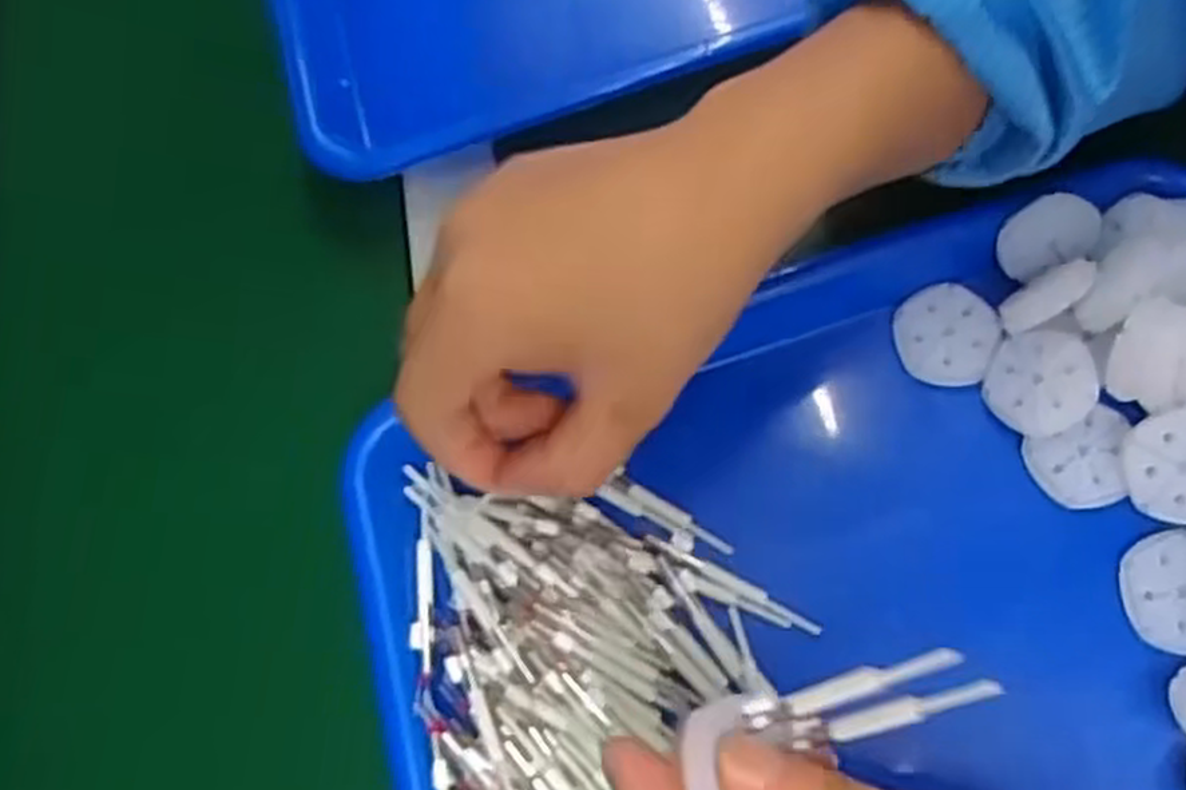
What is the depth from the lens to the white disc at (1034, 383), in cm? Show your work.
Edges: (982, 383), (1101, 383)
True span parallel to the image plane ≈ 4.2 cm
Apparent span = 1101 - 982 = 119 px
Focal length ≈ 1030 px
Distance from the camera = focal length · true span / apparent span = 1030 · 4.2 / 119 = 36.4 cm
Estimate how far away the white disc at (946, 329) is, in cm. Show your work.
Edges: (891, 334), (1002, 334)
True span parallel to the image plane ≈ 4.1 cm
Apparent span = 1002 - 891 = 111 px
Distance from the camera = focal length · true span / apparent span = 1030 · 4.1 / 111 = 38.0 cm
